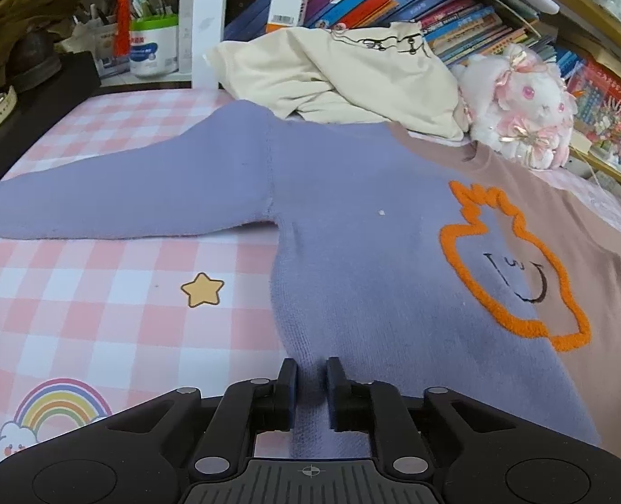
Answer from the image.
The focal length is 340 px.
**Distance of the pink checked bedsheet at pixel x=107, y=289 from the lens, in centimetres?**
18.2 centimetres

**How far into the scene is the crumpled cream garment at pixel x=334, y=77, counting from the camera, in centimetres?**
38.7 centimetres

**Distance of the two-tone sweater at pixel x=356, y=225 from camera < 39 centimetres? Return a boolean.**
true

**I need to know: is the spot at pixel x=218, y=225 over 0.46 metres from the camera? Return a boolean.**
false

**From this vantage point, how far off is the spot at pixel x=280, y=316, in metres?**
0.174 metres

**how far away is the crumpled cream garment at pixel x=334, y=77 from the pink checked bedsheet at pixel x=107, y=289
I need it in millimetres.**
353 millimetres

